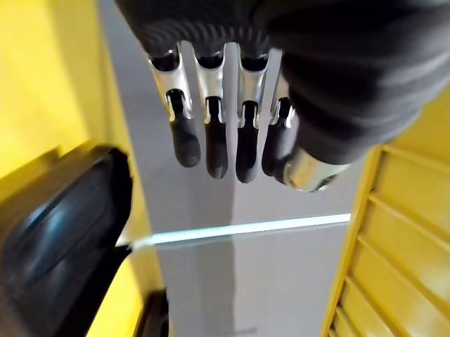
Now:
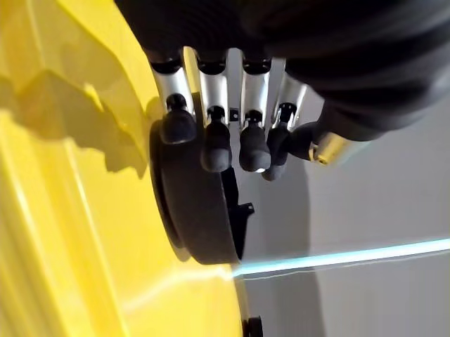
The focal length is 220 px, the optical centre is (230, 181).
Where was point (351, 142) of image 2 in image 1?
on the gripper
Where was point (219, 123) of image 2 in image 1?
on the gripper
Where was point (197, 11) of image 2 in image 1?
on the gripper
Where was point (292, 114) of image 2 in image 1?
on the gripper
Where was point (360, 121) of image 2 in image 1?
on the gripper
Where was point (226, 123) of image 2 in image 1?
on the gripper
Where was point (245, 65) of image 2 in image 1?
on the gripper
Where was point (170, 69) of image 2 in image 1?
on the gripper
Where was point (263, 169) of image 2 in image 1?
moved
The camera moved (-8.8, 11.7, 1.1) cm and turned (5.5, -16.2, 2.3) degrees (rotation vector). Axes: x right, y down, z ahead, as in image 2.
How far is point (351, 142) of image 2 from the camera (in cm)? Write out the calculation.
Match in image 1: it moves with the camera, so can't triangulate
Depth by eye ≈ 8.1 cm
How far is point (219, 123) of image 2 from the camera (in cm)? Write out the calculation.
Match in image 1: it moves with the camera, so can't triangulate
Depth by eye ≈ 12.1 cm
